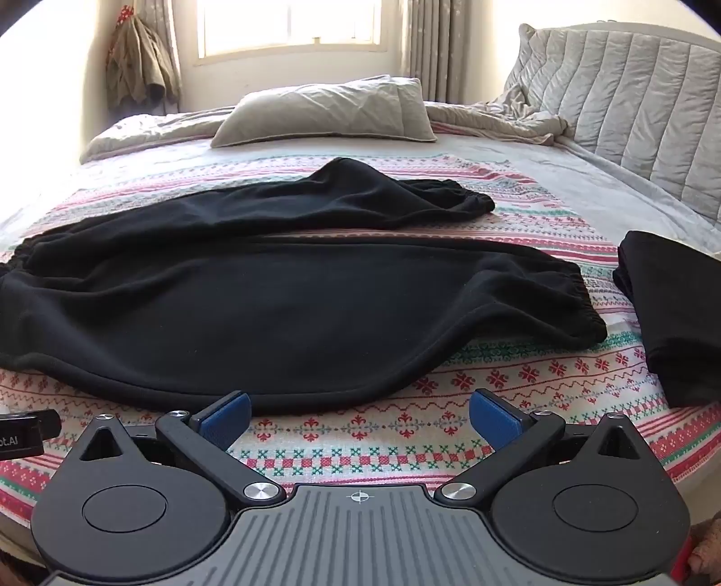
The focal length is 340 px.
Which is farther out, the spot at x=550, y=304 or the spot at x=279, y=114? spot at x=279, y=114
how far between the spot at x=462, y=79 and the spot at x=550, y=304
Give it in inches. Number only. 103.2
Judging by depth only, is the spot at x=435, y=232 nearer to the viewer than the spot at x=487, y=277? Return a boolean. False
